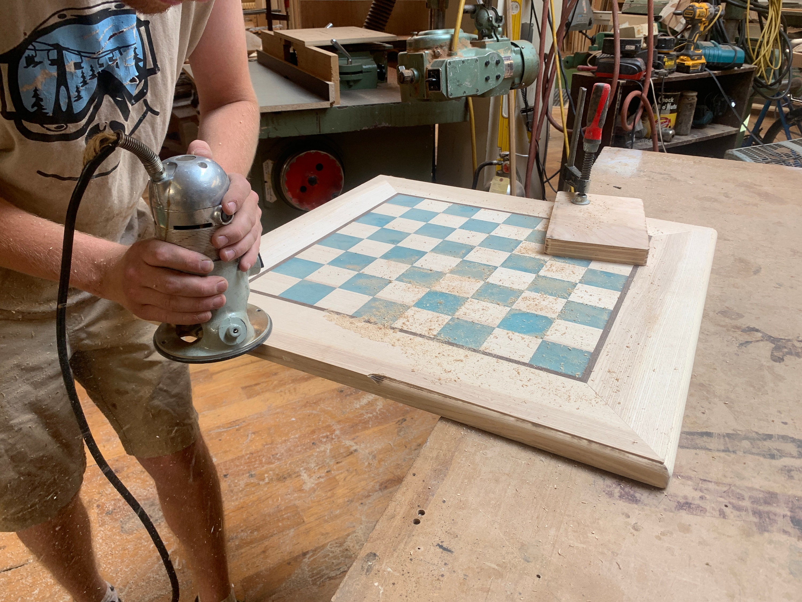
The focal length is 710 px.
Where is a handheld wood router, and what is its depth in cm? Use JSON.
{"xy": [194, 231], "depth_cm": 88.6}
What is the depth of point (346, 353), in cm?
97.3
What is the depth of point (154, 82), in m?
1.145
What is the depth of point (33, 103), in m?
0.999
